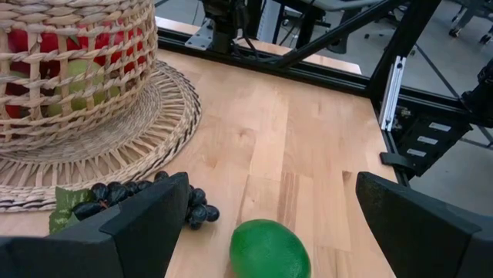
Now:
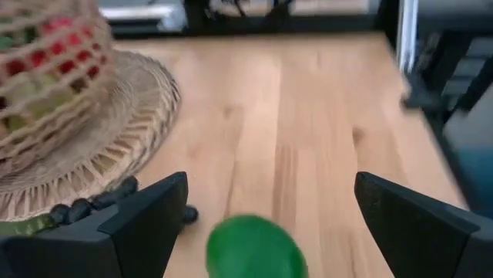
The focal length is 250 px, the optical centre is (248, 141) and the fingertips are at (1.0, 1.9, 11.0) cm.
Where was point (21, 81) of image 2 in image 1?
[99, 72]
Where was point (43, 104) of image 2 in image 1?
[104, 94]
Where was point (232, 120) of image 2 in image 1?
[245, 141]
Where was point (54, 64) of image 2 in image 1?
[122, 63]
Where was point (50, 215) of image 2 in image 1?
[92, 191]
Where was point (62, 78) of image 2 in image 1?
[124, 75]
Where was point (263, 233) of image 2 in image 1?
[281, 236]
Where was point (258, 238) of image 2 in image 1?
[277, 238]
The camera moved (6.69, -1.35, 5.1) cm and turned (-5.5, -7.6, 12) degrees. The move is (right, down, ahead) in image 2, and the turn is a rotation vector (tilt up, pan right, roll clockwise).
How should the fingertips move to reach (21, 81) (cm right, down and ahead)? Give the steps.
Same point in image 1: (99, 72)
Lens distortion: small
Corrected for the turn = (99, 72) rotated by (5.5, 7.6, -12) degrees = (125, 80)
Shift in x = 125 - 21 = 104 px
Pixels from centre = 125 - 248 = -123 px
Depth = (focal length * move right - pixels from centre * move ahead) / shift = (250 * 6.69 - (-123) * 5.1) / 104 = (1672.5 - (-627.3)) / 104 = 2299.8 / 104 = 22.1 cm
Right of the camera: about -20.3 cm
Down from the camera: about -5.4 cm
Offset = (right, down, depth) - fingertips = (-20.3, -5.4, 22.1) - (1.0, 1.9, 11.0) = (-21.3, -7.3, 11.1) cm
If I closed now, would that point be between the fingertips? no
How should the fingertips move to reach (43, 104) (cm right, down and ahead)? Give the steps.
Same point in image 1: (104, 94)
Lens distortion: small
Corrected for the turn = (104, 94) rotated by (5.5, 7.6, -12) degrees = (135, 99)
Shift in x = 135 - 43 = 92 px
Pixels from centre = 135 - 248 = -113 px
Depth = (focal length * move right - pixels from centre * move ahead) / shift = (250 * 6.69 - (-113) * 5.1) / 92 = (1672.5 - (-576.3)) / 92 = 2248.8 / 92 = 24.4 cm
Right of the camera: about -20.3 cm
Down from the camera: about -3.7 cm
Offset = (right, down, depth) - fingertips = (-20.3, -3.7, 24.4) - (1.0, 1.9, 11.0) = (-21.3, -5.6, 13.4) cm
If I closed now, would that point be between the fingertips? no
